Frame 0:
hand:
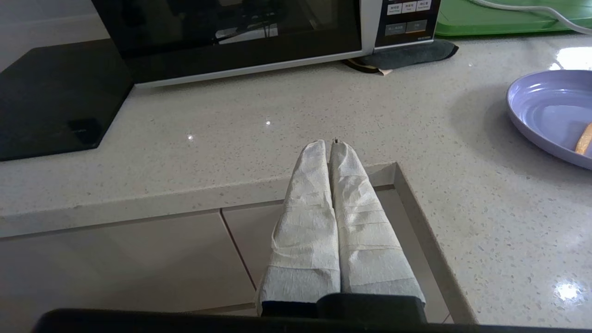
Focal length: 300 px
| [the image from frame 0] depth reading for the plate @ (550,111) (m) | 0.368 |
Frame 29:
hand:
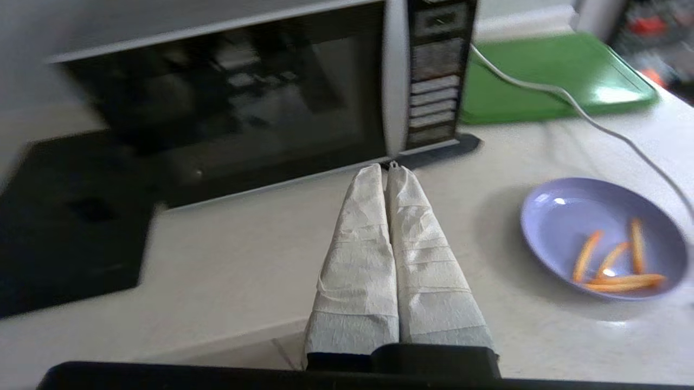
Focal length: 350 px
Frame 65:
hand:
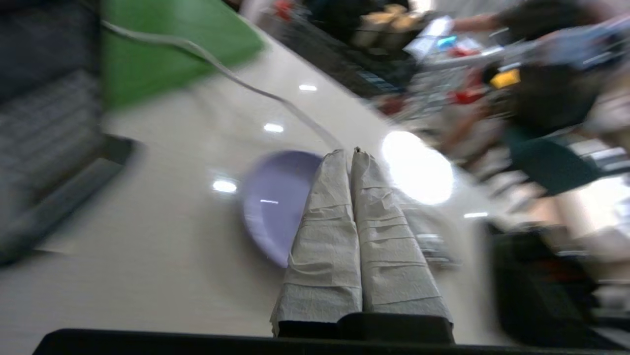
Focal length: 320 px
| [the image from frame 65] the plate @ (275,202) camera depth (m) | 0.438 |
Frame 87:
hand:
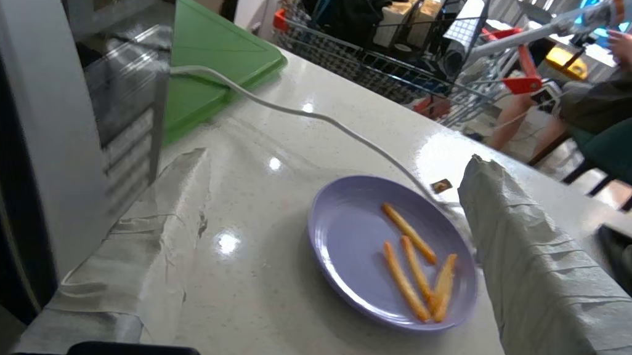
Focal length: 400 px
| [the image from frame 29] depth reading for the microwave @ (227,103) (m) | 0.436 |
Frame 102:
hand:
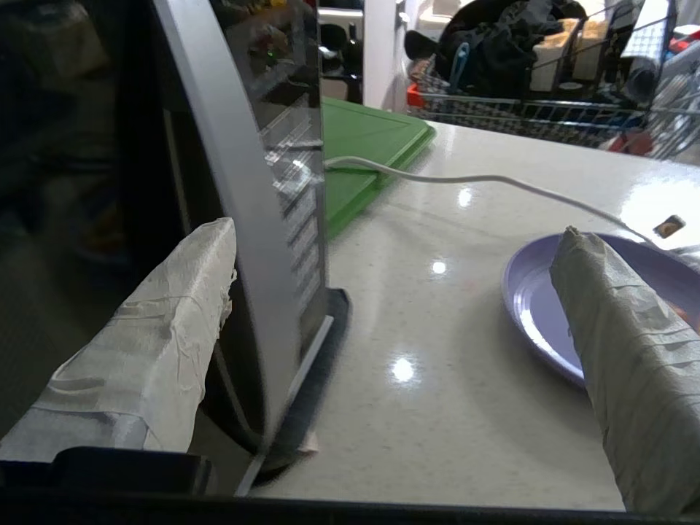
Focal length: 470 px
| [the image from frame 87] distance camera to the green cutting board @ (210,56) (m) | 0.561 |
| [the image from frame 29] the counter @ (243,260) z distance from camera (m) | 0.506 |
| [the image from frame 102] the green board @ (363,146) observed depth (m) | 0.598 |
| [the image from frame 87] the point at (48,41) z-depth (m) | 0.111 |
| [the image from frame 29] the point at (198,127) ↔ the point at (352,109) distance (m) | 0.204 |
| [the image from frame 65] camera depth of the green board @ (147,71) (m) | 0.455 |
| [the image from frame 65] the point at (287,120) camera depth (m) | 0.552 |
